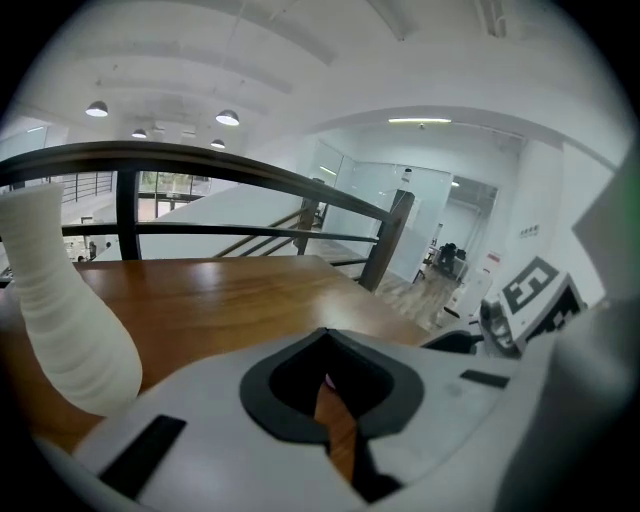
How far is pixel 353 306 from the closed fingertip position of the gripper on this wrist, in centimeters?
26.7

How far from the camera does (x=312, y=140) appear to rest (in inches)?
105.80

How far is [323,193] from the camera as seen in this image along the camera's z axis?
621 millimetres

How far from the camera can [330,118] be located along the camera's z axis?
176.5 centimetres

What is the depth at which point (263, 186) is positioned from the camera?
0.460 meters

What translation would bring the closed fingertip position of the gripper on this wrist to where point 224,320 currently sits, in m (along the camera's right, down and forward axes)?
(-0.170, 0.055, 0.104)

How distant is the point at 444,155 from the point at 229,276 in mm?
3757

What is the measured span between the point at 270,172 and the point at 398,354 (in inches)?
21.18

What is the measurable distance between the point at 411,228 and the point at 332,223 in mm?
2006

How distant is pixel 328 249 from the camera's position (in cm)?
353.0

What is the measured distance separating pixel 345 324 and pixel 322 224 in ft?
12.642

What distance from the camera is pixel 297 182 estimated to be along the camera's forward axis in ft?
1.706

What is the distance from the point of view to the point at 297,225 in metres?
2.340

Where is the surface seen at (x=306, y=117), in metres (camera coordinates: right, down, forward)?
(-0.279, -2.479, 2.144)

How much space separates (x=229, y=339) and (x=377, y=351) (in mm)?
217

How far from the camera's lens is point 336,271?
525mm

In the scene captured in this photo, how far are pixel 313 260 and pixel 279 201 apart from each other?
5.683 ft

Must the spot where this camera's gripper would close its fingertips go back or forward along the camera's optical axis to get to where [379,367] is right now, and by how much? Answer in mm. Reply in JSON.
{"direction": "back", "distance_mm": 55}

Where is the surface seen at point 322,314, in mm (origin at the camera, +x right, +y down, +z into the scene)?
(1, 124, 302)

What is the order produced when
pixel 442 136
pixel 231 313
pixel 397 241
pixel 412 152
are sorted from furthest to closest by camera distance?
pixel 412 152, pixel 442 136, pixel 397 241, pixel 231 313

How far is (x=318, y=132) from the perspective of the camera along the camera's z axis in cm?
222.6

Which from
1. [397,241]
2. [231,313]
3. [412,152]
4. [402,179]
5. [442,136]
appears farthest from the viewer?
[412,152]

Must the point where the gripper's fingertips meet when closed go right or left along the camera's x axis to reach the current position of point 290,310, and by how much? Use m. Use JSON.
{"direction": "left", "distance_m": 0.071}

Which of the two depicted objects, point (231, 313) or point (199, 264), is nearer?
point (231, 313)

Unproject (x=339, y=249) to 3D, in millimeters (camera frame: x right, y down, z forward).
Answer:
(440, -146, 3779)

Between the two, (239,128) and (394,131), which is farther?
(239,128)

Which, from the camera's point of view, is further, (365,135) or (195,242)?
(365,135)
